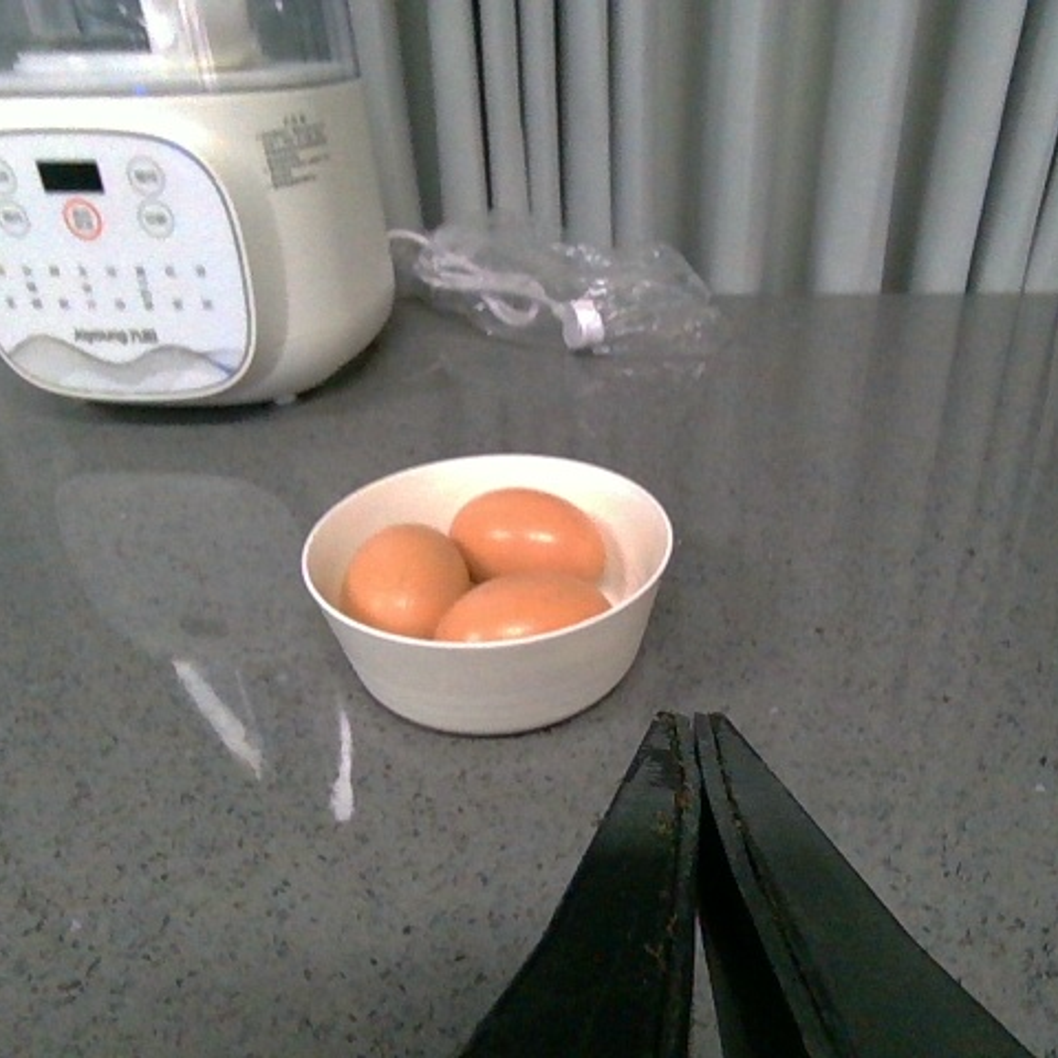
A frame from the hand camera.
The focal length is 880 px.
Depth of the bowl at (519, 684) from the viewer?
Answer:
Depth: 0.253 m.
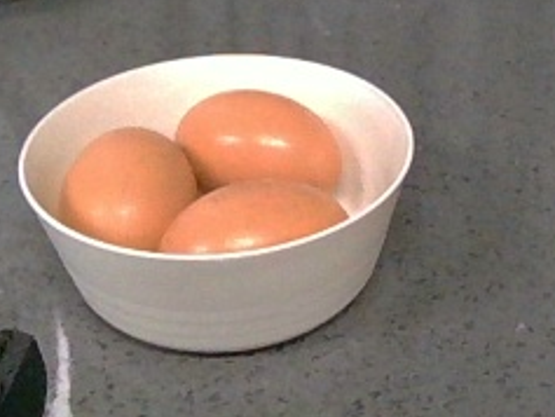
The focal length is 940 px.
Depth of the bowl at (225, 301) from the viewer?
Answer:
Depth: 0.252 m.
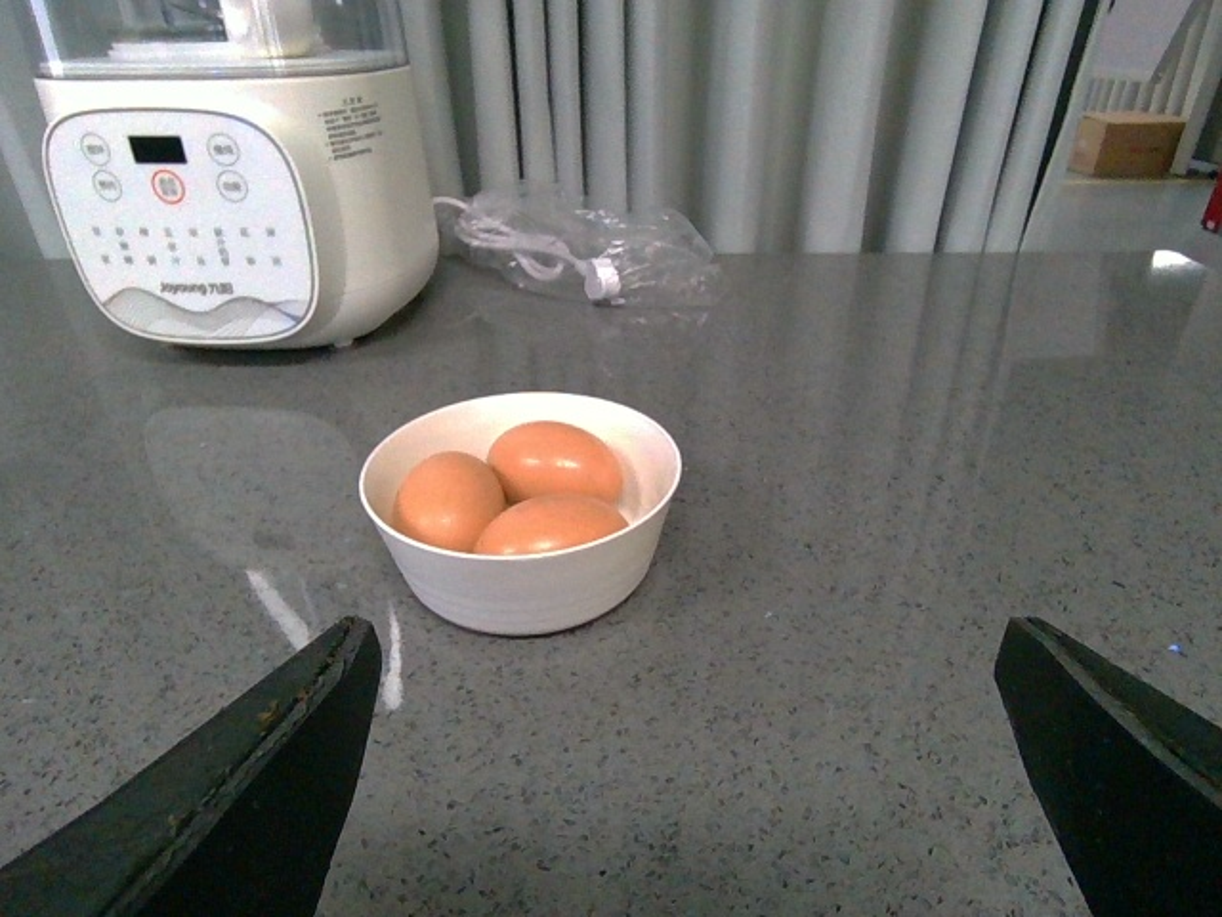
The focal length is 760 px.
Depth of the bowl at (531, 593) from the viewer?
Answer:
Depth: 0.252 m.
